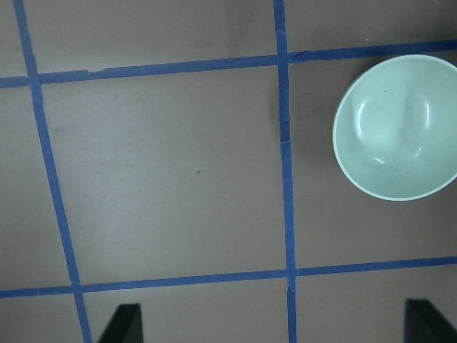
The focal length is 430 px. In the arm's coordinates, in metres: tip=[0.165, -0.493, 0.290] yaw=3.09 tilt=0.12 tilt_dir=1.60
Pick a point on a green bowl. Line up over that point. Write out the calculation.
Green bowl: at (409, 118)
Where the gripper would land: (247, 146)
Offset right in the image ≈ 0.164 m
Offset up in the image ≈ 0.025 m
Image right, in the arm's axes = (cos(yaw), sin(yaw)) = (cos(3.09), sin(3.09)) = (-0.999, 0.052)
Image up, in the arm's axes = (-sin(yaw), cos(yaw)) = (-0.052, -0.999)
Move = offset right × image right + offset up × image up = 0.164 × (-0.999, 0.052) + 0.025 × (-0.052, -0.999) = (-0.165, -0.016) m
Target = tip + move = (0.165, -0.493) + (-0.165, -0.016) = (0.000, -0.509) m
Length of the move = √((-0.165)² + (-0.016)²) = 0.166 m
Lined up before the move (within 0.02 m)? 0.166 ≥ 0.02, so no
